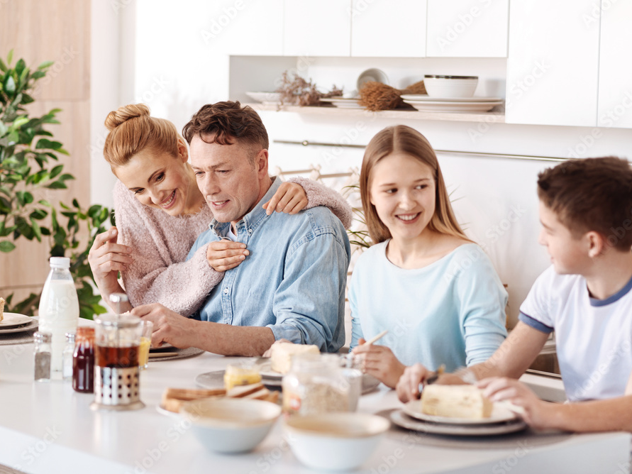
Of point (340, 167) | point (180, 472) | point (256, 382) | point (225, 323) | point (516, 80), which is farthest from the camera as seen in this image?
point (340, 167)

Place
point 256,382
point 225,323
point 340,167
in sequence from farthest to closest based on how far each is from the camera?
point 340,167
point 225,323
point 256,382

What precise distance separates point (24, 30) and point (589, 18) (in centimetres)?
283

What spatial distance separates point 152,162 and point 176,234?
234 mm

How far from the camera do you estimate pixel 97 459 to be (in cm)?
117

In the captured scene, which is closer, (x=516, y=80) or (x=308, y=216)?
(x=308, y=216)

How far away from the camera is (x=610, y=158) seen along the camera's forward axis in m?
1.47

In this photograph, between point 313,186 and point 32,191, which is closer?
point 313,186

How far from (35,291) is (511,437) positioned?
3.55 m

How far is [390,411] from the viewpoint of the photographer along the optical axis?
1.36 m

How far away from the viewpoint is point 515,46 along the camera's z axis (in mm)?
2876

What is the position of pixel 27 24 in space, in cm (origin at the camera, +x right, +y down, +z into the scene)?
(-146, -108, 421)

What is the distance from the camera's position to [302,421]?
45.3 inches

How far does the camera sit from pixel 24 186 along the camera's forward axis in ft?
13.8

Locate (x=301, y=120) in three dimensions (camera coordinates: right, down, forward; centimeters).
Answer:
(-7, -55, 393)

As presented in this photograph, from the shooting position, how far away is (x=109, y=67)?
4.51 m

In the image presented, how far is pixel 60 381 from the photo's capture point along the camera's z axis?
5.21ft

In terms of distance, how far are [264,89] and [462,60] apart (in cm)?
107

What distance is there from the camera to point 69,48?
4380 mm

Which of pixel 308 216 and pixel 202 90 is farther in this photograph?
pixel 202 90

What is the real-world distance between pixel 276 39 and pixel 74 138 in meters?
1.35

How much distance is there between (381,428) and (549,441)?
289 mm

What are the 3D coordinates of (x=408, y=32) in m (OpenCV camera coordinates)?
(0.36, -0.79, 3.22)
